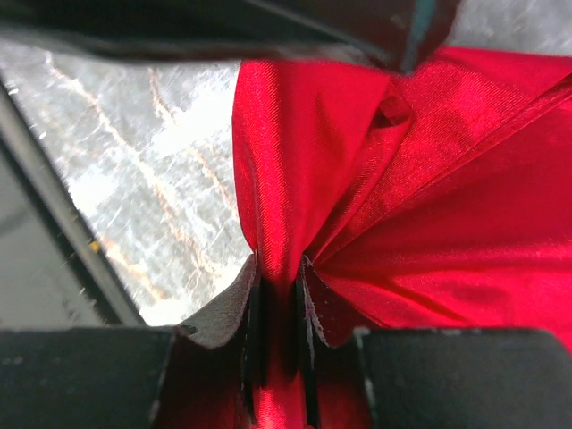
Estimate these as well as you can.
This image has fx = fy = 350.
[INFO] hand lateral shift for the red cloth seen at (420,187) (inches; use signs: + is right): 2.2
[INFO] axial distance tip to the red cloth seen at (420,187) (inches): 0.6
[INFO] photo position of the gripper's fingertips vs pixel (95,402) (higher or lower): higher
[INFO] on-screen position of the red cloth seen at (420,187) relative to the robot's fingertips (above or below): above
